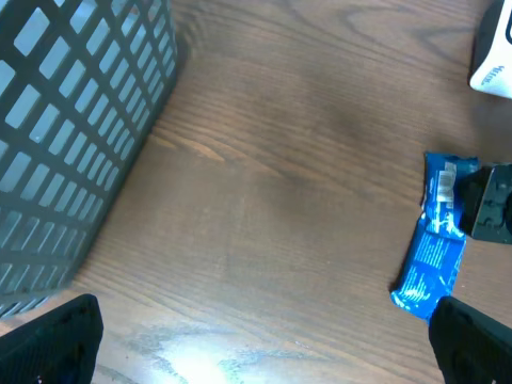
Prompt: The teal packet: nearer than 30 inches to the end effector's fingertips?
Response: yes

